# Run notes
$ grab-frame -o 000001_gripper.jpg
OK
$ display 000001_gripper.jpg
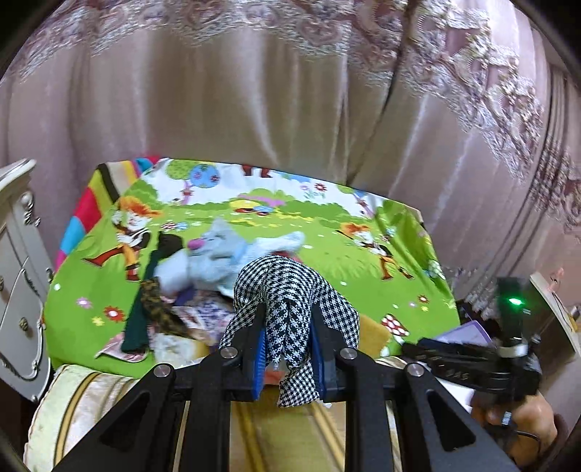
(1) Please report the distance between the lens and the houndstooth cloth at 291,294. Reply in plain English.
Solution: Estimated at 10.5 centimetres.
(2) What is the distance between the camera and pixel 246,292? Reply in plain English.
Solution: Its depth is about 12.7 centimetres.
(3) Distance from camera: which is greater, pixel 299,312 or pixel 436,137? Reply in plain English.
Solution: Pixel 436,137 is farther.
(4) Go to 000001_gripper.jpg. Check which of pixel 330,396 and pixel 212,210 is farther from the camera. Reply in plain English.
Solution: It's pixel 212,210.
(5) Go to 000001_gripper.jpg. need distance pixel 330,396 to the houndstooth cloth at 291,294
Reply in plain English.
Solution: Around 5.2 centimetres, point to point.
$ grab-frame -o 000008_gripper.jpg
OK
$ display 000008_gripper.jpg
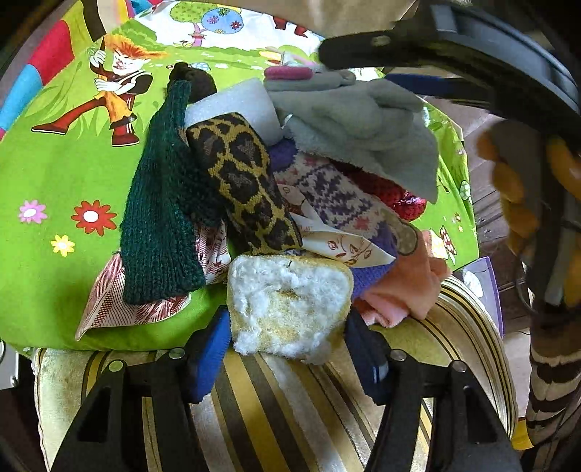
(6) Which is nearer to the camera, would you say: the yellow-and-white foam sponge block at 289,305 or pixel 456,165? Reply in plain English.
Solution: The yellow-and-white foam sponge block at 289,305 is closest.
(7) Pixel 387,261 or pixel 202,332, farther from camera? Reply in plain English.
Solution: The more distant is pixel 387,261.
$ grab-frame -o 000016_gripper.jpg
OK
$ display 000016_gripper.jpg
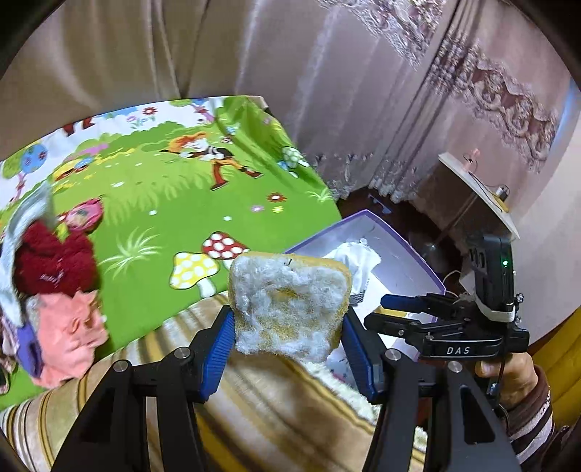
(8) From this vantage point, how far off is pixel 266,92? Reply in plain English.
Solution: Its depth is about 59.7 centimetres.
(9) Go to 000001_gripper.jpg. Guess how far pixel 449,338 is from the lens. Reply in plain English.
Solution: Estimated at 37.2 centimetres.
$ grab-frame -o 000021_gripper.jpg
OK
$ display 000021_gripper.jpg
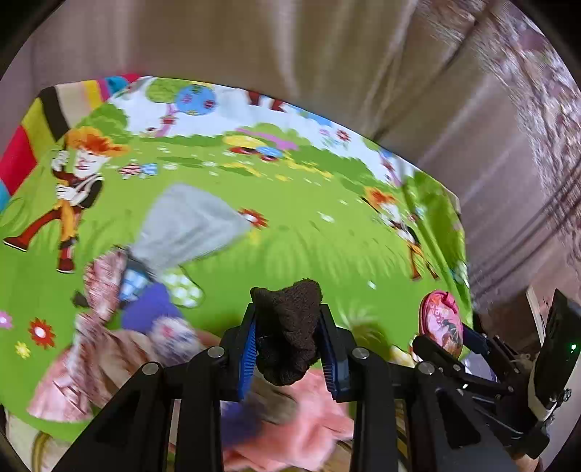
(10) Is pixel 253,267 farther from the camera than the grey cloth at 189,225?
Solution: Yes
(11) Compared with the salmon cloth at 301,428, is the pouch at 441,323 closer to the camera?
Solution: No
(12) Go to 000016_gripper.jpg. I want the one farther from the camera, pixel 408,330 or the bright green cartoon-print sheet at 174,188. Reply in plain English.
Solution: It would be the bright green cartoon-print sheet at 174,188.
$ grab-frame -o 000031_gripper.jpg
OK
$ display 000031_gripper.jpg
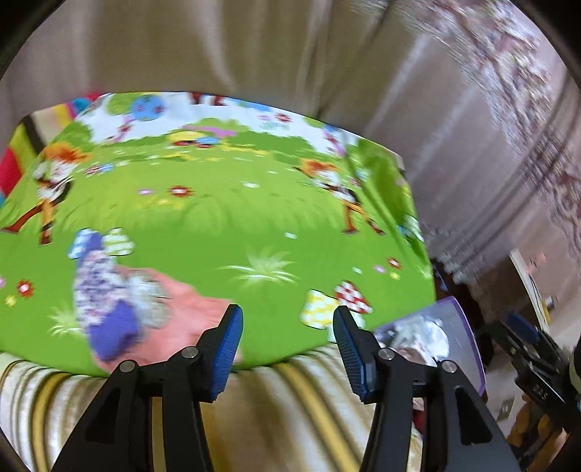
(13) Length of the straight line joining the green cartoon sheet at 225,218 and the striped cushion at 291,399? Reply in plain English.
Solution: It comes to 25.2 centimetres.
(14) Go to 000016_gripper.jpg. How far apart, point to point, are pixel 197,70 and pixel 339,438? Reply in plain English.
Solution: approx 81.0 centimetres
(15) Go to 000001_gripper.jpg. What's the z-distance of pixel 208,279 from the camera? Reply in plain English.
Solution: Maybe 21.6 centimetres.
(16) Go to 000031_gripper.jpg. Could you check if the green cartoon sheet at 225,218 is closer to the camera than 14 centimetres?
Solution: No
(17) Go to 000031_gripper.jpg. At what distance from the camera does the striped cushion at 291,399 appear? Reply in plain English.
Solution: It's 15.0 centimetres away.
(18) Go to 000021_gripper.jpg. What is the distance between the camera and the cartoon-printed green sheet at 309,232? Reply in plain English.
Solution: Approximately 31.1 centimetres.
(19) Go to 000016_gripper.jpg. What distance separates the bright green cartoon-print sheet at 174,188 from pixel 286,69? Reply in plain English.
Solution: My estimate is 54.9 centimetres.
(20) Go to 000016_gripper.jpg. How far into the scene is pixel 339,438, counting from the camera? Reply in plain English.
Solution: The camera is 10.9 centimetres from pixel 339,438.
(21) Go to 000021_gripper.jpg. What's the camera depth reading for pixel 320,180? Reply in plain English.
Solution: The camera is 41.6 centimetres from pixel 320,180.
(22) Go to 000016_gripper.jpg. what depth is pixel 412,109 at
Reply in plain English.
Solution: 114.9 centimetres or so.
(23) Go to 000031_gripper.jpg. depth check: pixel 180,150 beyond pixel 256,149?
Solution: No
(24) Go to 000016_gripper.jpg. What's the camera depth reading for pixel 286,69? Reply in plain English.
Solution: It's 54.6 centimetres away.
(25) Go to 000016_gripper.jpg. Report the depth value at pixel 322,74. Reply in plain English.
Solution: The depth is 60.9 centimetres.
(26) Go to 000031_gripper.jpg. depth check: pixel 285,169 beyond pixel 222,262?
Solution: Yes
